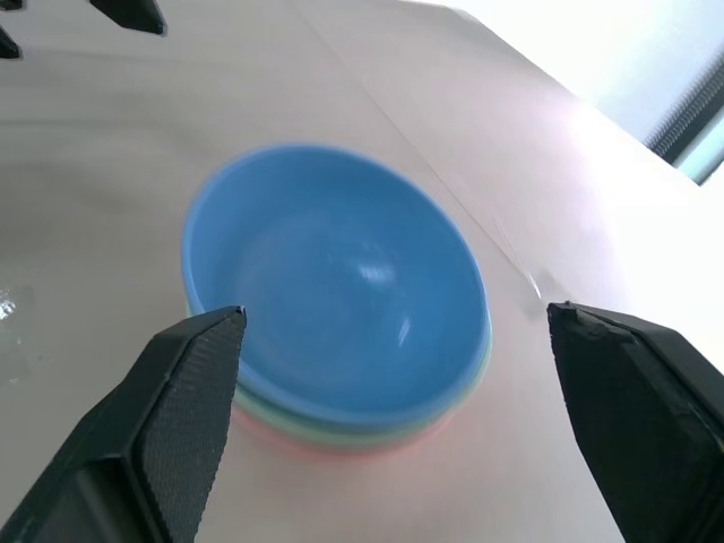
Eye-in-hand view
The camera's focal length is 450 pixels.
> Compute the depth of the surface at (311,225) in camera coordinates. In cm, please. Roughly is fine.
25
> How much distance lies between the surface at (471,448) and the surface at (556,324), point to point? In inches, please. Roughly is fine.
6
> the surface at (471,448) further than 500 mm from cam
No.
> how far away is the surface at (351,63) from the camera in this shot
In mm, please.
519
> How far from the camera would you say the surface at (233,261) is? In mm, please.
222
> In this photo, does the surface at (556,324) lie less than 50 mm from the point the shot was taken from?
No.
